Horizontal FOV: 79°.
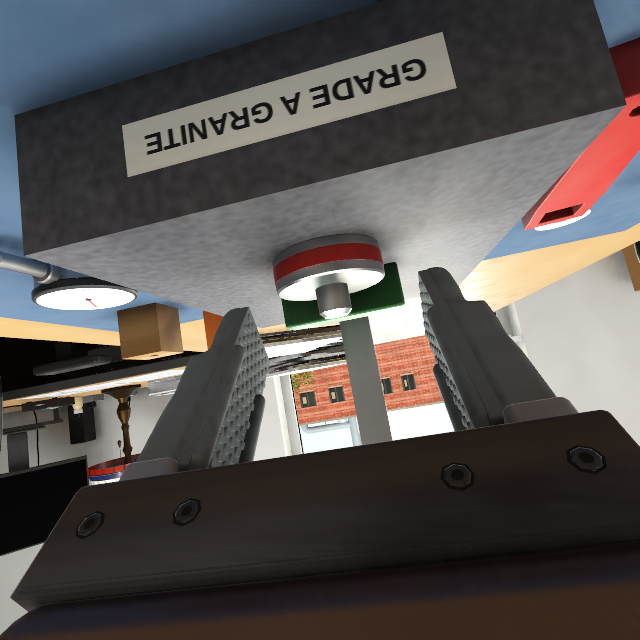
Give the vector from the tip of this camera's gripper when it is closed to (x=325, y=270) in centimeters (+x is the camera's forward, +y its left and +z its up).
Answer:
(-1.8, 0.5, 1.7)

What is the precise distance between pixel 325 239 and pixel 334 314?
0.098 ft

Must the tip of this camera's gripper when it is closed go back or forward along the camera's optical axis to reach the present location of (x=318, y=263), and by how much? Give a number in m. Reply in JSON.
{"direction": "back", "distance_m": 0.018}

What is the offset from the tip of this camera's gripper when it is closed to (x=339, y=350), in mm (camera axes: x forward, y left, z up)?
(1015, -52, -92)

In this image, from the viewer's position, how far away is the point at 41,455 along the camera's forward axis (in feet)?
6.602

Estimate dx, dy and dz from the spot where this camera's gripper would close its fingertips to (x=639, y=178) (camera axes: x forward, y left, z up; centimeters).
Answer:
(10.9, -20.9, 9.6)

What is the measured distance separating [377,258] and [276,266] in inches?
1.51

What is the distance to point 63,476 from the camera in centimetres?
169.3

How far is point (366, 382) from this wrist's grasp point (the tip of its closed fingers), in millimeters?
115

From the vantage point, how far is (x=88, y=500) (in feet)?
0.231

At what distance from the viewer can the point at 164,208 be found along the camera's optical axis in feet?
0.345

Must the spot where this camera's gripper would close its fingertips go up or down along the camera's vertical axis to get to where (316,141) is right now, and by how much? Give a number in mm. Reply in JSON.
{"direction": "up", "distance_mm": 46}

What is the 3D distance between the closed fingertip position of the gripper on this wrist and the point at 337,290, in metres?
0.012

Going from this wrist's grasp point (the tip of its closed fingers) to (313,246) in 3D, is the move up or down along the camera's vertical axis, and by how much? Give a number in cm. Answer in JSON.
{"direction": "up", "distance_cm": 2.6}

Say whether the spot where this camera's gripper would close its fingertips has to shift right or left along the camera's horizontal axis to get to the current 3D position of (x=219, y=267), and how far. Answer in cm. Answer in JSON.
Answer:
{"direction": "left", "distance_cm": 4.7}

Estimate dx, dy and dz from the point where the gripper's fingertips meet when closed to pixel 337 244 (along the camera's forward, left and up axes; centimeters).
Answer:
(-1.7, 0.1, 2.6)

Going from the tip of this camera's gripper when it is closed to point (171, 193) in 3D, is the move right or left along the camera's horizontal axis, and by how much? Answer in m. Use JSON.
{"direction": "left", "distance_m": 0.048}

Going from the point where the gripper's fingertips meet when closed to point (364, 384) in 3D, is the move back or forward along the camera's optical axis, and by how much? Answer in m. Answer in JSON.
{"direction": "forward", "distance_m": 0.105}

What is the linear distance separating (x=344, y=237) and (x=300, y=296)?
3.7 cm

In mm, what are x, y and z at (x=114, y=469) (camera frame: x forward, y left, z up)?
(1435, 763, -555)
